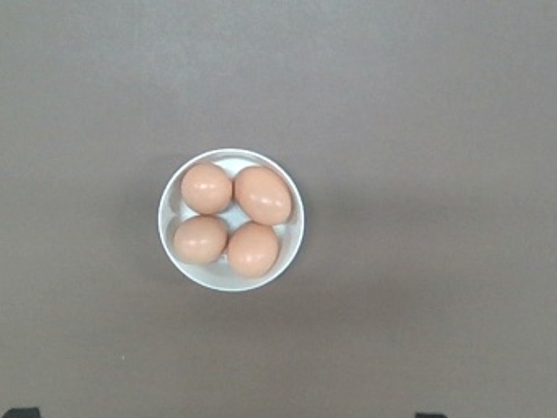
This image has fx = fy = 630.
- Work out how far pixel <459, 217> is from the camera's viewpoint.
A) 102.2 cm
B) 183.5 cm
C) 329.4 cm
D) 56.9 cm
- D) 56.9 cm
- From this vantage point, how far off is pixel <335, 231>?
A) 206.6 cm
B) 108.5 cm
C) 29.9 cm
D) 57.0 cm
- D) 57.0 cm
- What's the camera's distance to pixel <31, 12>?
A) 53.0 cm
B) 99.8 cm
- A) 53.0 cm
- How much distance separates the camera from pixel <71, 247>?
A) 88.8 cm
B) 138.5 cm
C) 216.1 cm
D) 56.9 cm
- D) 56.9 cm
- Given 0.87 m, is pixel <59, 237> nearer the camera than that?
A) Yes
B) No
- A) Yes
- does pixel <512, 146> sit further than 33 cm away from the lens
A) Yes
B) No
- A) Yes
